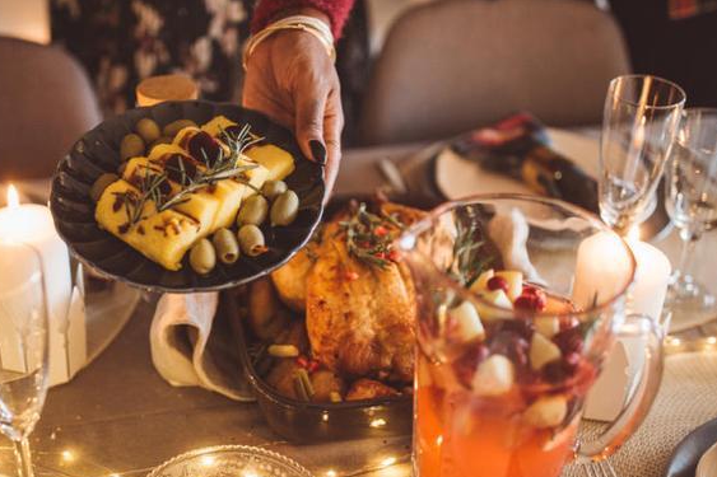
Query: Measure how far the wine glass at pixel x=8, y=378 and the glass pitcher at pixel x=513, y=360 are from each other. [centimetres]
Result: 32 centimetres
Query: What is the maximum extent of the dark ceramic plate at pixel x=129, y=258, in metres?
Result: 0.20 metres
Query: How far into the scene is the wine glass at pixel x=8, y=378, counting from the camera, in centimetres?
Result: 91 centimetres
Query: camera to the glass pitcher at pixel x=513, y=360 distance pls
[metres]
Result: 0.86 metres
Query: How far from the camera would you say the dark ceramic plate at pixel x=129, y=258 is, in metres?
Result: 0.99 metres
